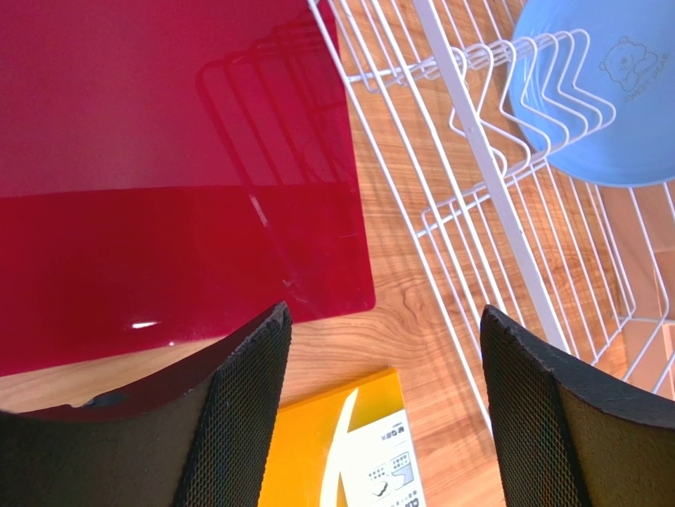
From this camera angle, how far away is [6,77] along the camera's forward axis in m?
0.217

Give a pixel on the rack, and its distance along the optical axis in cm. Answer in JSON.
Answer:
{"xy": [495, 190], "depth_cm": 21.8}

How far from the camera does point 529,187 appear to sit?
426mm

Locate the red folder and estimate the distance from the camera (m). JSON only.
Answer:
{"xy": [120, 158], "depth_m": 0.238}

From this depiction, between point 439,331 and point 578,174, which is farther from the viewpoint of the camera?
point 578,174

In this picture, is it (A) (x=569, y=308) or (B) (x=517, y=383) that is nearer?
(B) (x=517, y=383)

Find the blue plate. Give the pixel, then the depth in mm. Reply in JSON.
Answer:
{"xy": [659, 85], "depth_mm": 343}

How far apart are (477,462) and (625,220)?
1.084 feet

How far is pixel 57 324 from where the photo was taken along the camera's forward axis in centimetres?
21.5

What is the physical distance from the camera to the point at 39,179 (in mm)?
219

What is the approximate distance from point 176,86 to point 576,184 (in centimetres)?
41.0

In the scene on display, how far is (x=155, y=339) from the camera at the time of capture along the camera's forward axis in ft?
0.773

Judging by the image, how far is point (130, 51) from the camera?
0.814 feet

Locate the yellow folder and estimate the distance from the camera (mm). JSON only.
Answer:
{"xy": [294, 454], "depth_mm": 257}

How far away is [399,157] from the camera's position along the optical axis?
34.2 cm

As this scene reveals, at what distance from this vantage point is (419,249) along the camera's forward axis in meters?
0.338

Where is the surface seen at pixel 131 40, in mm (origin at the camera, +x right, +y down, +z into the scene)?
(-107, -111, 249)

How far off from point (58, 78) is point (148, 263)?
9.5 centimetres

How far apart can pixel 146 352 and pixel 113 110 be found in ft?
0.398

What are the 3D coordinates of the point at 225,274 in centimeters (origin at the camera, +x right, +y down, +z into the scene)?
(-6.1, 1.2, 25.9)

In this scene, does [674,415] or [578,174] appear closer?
[674,415]
